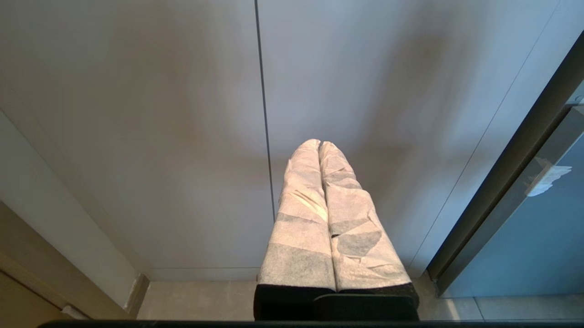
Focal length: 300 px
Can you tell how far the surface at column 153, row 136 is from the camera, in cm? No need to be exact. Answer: About 65 centimetres
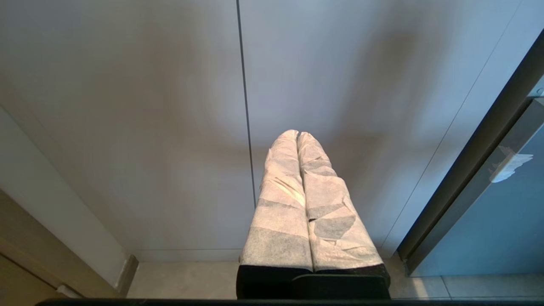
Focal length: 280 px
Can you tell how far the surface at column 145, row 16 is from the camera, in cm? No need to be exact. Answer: About 47 centimetres
